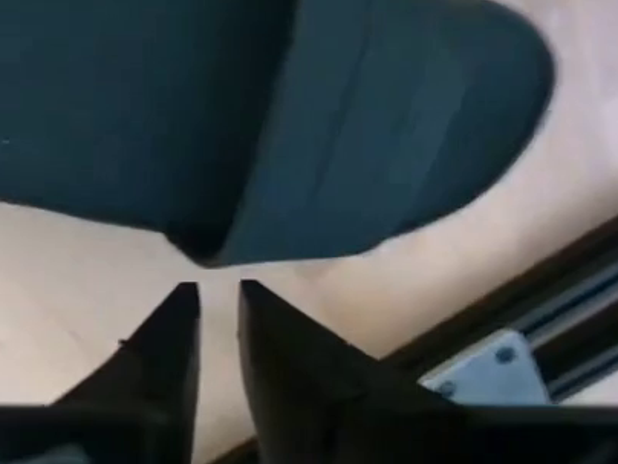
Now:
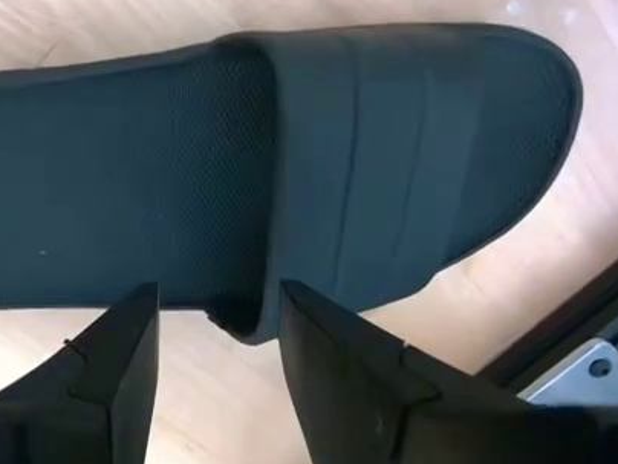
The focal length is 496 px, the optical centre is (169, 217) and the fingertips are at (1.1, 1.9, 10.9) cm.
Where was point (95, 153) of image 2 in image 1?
[83, 44]
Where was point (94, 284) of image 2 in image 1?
[59, 187]
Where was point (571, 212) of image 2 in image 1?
[505, 211]
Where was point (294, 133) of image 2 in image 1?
[294, 58]
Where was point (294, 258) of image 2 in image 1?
[271, 192]
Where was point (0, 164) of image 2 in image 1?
out of view
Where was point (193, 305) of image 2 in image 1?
[155, 227]
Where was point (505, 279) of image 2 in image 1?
[439, 260]
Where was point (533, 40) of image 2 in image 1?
[529, 28]
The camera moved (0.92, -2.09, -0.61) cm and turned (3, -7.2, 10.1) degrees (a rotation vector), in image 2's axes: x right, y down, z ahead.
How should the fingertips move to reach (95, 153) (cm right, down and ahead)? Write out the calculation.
Same point in image 1: (83, 44)
Lens distortion: small
Without the rotation = (83, 44) rotated by (-3, 7.2, -10.1) degrees = (121, 87)
Parallax in y = 87 - 153 = -66 px
Pixels from centre = 87 - 217 = -130 px
Depth = (focal length × move down - pixels from centre × move ahead) / parallax = (496 × (-2.09) - (-130) × (-0.61)) / (-66) = (-1036.64 - 79.3) / (-66) = -1115.94 / (-66) = 16.9 cm
Right of the camera = (x - centre x) × depth / focal length = (95 - 169) × 16.9 / 496 = -2.5 cm
Down from the camera = (y - centre y) × depth / focal length = (153 - 217) × 16.9 / 496 = -2.2 cm
From the fingertips = (right, down, depth) - fingertips = (-2.5, -2.2, 16.9) - (1.1, 1.9, 10.9) = (-3.6, -4.1, 6.0) cm
Between the fingers? no
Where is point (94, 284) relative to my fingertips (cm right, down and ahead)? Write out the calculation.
Same point in image 1: (59, 187)
Lens distortion: small
Without the rotation = (59, 187) rotated by (-3, 7.2, -10.1) degrees = (122, 227)
Parallax in y = 227 - 284 = -57 px
Pixels from centre = 227 - 217 = 10 px
Depth = (focal length × move down - pixels from centre × move ahead) / parallax = (496 × (-2.09) - 10 × (-0.61)) / (-57) = (-1036.64 - (-6.1)) / (-57) = -1030.54 / (-57) = 18.1 cm
Right of the camera = (x - centre x) × depth / focal length = (94 - 169) × 18.1 / 496 = -2.7 cm
Down from the camera = (y - centre y) × depth / focal length = (284 - 217) × 18.1 / 496 = 2.4 cm
From the fingertips = (right, down, depth) - fingertips = (-2.7, 2.4, 18.1) - (1.1, 1.9, 10.9) = (-3.8, 0.5, 7.2) cm
Between the fingers? no
